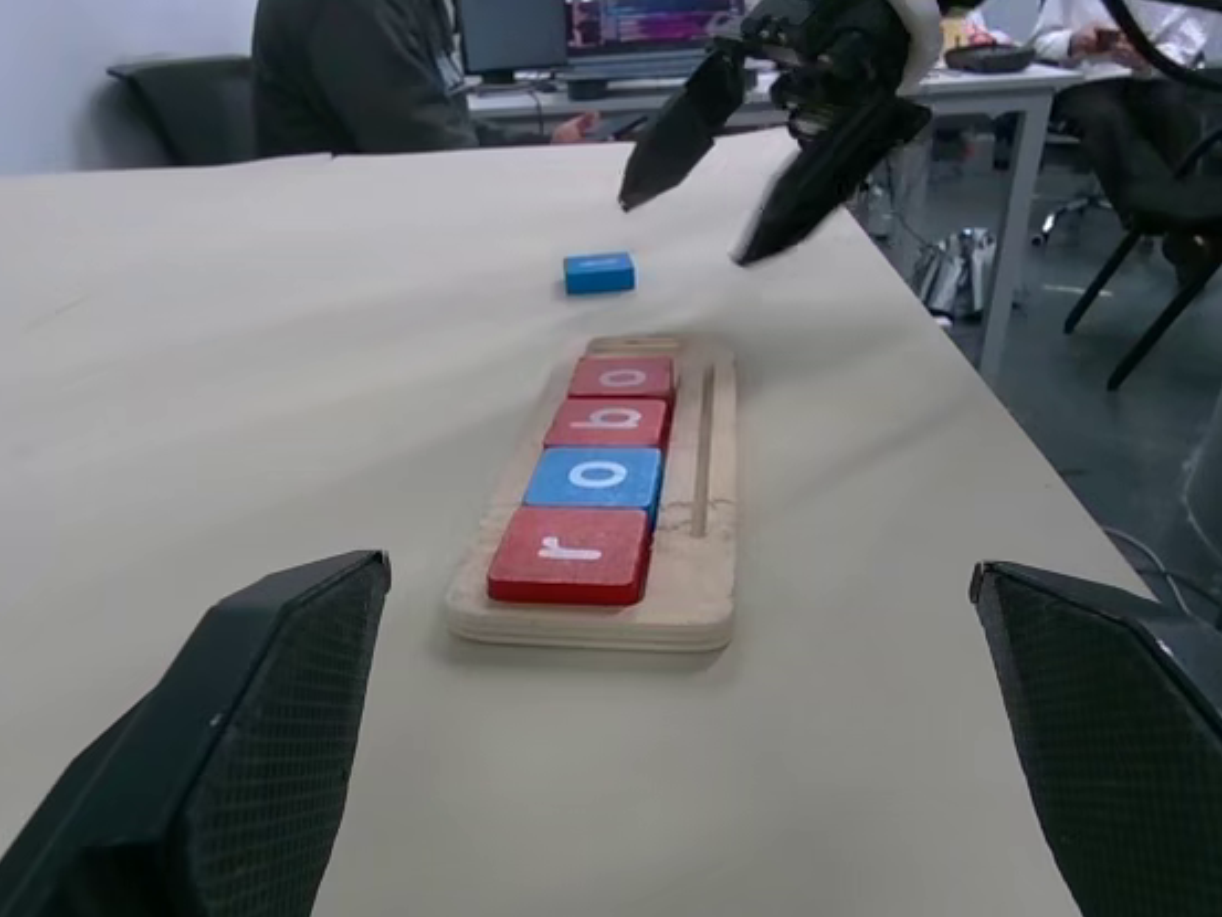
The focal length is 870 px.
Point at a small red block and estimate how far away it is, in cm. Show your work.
Location: (560, 555)
Edge pixels: (496, 556), (648, 556)
Span in pixels = 648 - 496 = 152 px
Physical span ~ 3.2 cm
Distance = focal length * physical span / span in pixels = 870 * 3.2 / 152 = 18.3 cm
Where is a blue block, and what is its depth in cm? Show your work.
Location: (608, 272)
Edge pixels: (564, 277), (635, 271)
Span in pixels = sqrt((635 - 564)**2 + (277 - 271)**2) = 71 px
Physical span ~ 3.0 cm
Distance = focal length * physical span / span in pixels = 870 * 3.0 / 71 = 36.8 cm
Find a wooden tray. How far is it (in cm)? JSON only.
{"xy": [681, 615], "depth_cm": 17.2}
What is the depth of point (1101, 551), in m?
0.200
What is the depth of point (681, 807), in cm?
14.1
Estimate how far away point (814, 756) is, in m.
0.149
